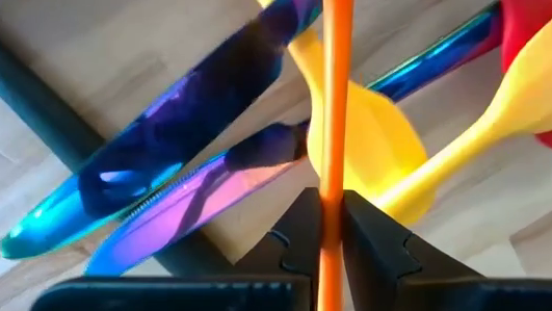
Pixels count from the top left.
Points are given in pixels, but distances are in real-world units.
The segment joining point column 48, row 276 and point column 440, row 229 has a length of 190 mm.
Point column 440, row 229 appears at a camera distance of 167 mm.
The segment joining point column 18, row 70 and point column 390, row 138 has a length of 135 mm.
Straight-line distance, point column 105, row 96 to point column 528, row 28: 156 mm.
